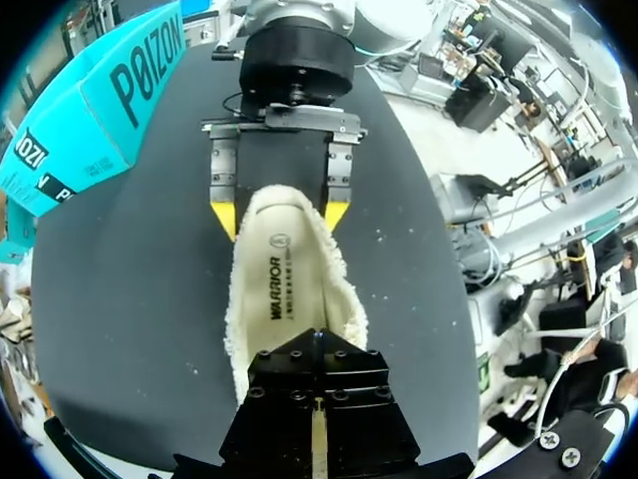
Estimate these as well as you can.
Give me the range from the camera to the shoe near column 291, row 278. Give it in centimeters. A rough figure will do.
About 17 centimeters
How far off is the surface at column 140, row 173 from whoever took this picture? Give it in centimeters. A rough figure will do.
About 21 centimeters
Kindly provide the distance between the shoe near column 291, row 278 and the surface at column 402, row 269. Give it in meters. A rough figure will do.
About 0.13 meters
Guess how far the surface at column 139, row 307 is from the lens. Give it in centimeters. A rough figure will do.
About 17 centimeters
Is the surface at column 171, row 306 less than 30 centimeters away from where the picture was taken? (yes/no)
Yes
